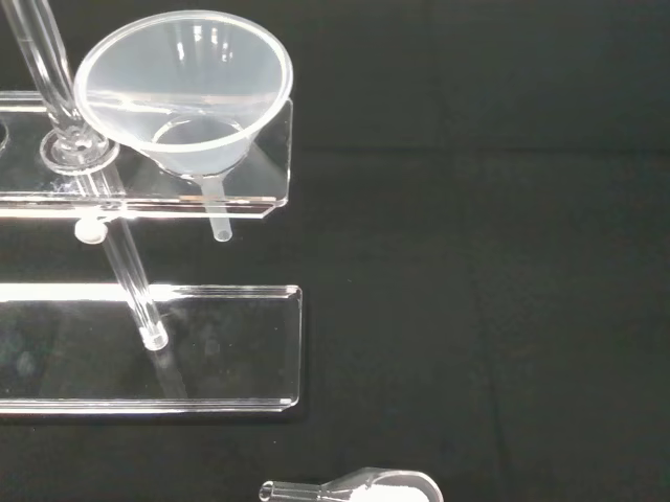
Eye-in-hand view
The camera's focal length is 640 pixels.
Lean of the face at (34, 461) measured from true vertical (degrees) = 90
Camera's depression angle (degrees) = 51
